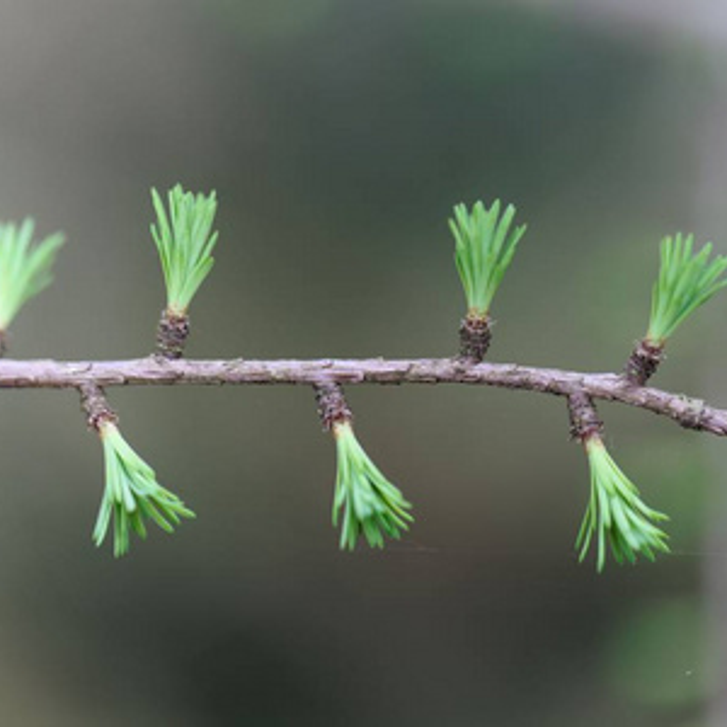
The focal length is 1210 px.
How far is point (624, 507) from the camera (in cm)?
13.1
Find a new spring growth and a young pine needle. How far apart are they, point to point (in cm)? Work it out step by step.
New spring growth: at (611, 500), depth ≈ 13.2 cm
Young pine needle: at (677, 299), depth ≈ 13.4 cm
Offset in the image plane ≈ 2.3 cm
Depth offset = 13.4 - 13.2 = 0.2 cm
Straight-line distance = √(offset in the image plane² + depth offset²) = √(2.3² + 0.2²) = 2.3 cm
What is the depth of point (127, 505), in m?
0.127
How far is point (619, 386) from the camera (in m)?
0.136
